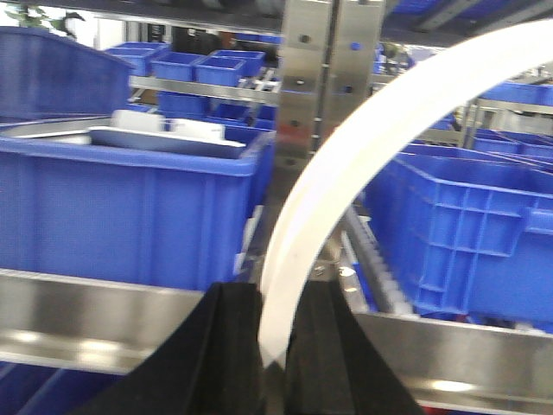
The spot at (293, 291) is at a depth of 3.8 inches.
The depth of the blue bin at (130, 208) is 18.4 inches.
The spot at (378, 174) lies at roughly 30.4 inches from the camera.
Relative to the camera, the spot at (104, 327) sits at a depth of 18.8 inches.
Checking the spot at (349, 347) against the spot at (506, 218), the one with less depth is the spot at (349, 347).
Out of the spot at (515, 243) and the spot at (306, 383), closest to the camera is the spot at (306, 383).
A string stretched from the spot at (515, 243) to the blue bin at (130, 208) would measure 17.5 inches.
